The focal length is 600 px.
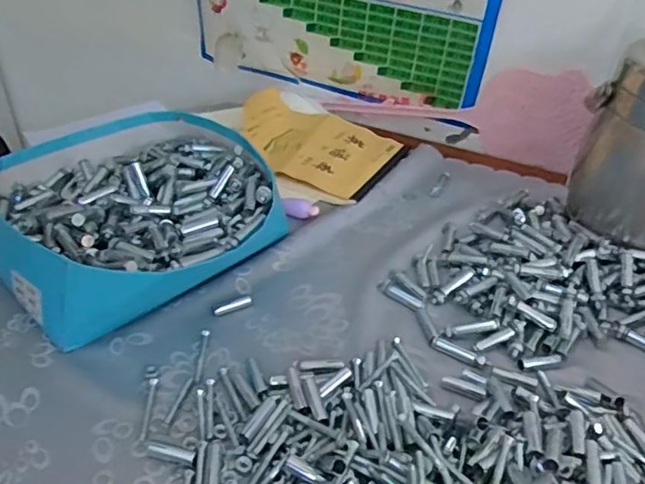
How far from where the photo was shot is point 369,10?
0.848m

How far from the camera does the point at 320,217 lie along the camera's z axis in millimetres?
721

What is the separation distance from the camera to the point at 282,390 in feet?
1.651

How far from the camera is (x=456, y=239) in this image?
69.5 centimetres

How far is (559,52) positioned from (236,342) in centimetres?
56.4

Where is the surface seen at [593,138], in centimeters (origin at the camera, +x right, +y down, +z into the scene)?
(29.9, -11.4, 66.6)

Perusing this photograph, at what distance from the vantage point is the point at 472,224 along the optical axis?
28.24 inches

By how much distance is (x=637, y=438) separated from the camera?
482 millimetres

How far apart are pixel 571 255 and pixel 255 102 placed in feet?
1.652

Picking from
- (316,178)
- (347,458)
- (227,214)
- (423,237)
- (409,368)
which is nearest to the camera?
(347,458)

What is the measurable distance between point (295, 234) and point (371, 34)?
0.357 m

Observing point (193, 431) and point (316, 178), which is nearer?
point (193, 431)

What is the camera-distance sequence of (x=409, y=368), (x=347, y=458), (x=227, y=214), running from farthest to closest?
1. (x=227, y=214)
2. (x=409, y=368)
3. (x=347, y=458)

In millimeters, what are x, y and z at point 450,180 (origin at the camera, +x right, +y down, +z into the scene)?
(171, -82, 802)

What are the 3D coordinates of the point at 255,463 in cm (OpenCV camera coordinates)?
(-5.1, 17.0, 45.5)

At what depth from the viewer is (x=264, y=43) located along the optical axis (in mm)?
935

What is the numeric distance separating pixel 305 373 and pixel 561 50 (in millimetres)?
555

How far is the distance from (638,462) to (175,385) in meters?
0.377

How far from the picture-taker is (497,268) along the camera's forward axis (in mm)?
638

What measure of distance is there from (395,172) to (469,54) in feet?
0.646

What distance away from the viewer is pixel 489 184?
0.799 meters

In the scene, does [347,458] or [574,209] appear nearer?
[347,458]

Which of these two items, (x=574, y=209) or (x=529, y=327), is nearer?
(x=529, y=327)
